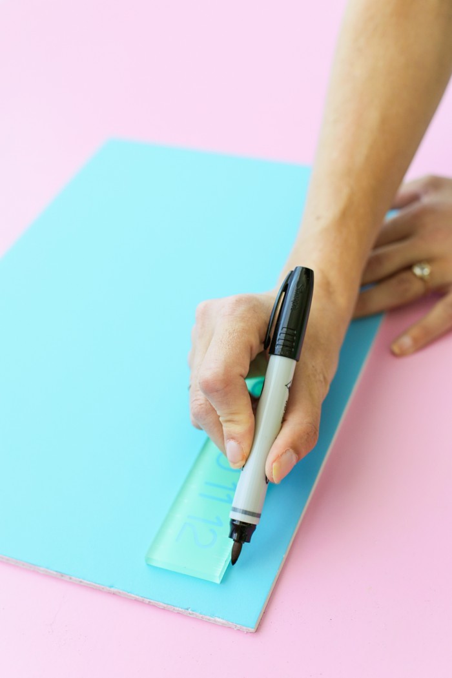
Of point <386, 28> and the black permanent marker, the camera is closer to the black permanent marker.
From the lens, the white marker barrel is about 50.1 centimeters away.
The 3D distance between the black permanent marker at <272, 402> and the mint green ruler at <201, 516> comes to 6.6 centimeters.
